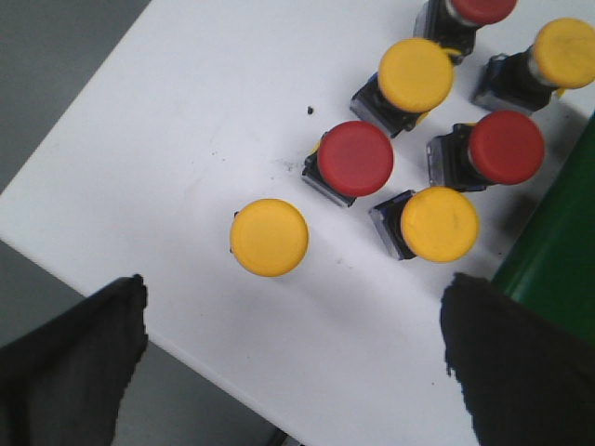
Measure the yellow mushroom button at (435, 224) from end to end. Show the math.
Real size ≈ 3.8 cm
Opposite edges: (401, 224), (478, 224)
Size in the image = 478 - 401 = 77 px
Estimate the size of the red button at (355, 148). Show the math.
Real size ≈ 3.7 cm
Opposite edges: (355, 121), (355, 196)
Size in the image = 196 - 121 = 75 px
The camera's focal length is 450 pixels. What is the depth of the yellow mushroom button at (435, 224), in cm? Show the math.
Distance = focal length · real size / size in the image = 450 · 3.8 / 77 = 22.2 cm
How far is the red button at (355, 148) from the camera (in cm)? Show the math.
Distance = focal length · real size / size in the image = 450 · 3.7 / 75 = 22.2 cm
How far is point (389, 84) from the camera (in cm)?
22.9
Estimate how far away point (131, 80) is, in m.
0.29
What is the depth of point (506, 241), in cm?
30.2
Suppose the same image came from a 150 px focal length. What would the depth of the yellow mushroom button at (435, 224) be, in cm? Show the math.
Distance = focal length · real size / size in the image = 150 · 3.8 / 77 = 7.4 cm
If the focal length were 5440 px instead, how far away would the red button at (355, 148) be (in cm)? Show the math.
Distance = focal length · real size / size in the image = 5440 · 3.7 / 75 = 268.4 cm
